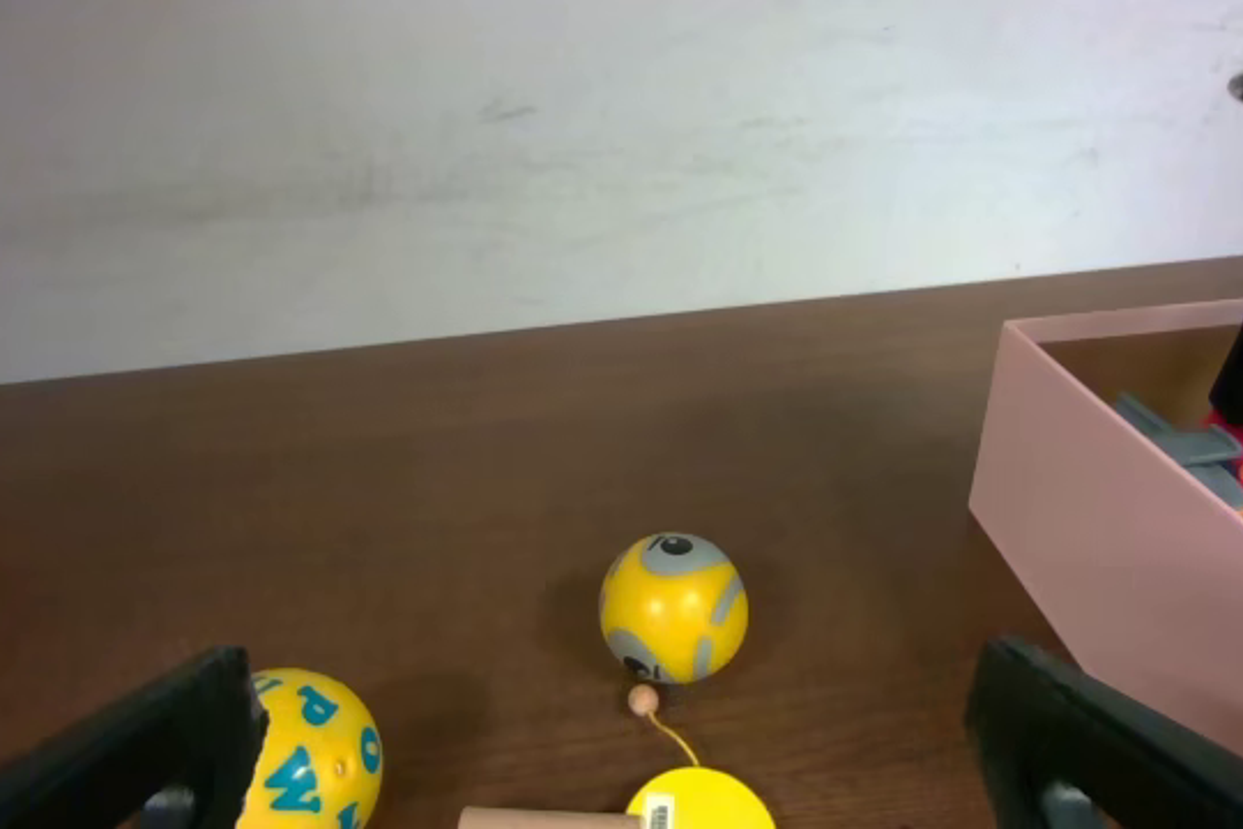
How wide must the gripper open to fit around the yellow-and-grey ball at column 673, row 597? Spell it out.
Five centimetres
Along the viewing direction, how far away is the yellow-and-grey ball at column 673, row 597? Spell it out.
Twenty-seven centimetres
